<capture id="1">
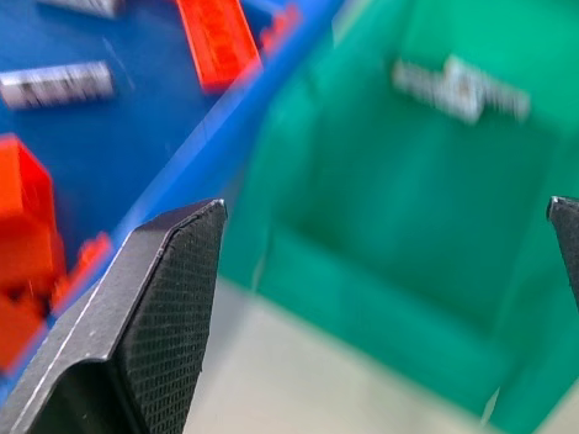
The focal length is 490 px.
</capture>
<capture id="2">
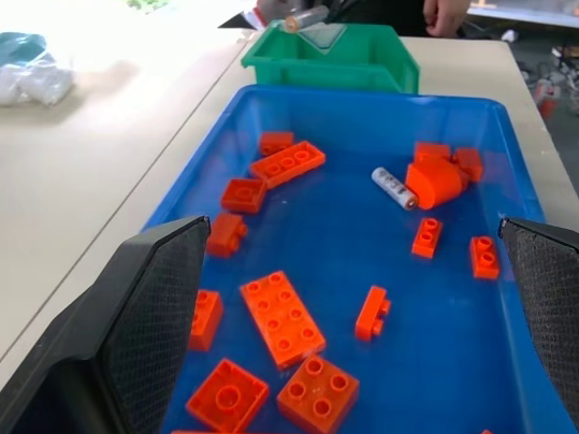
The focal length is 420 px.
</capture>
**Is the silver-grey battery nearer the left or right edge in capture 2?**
right

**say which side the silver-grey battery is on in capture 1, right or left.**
left

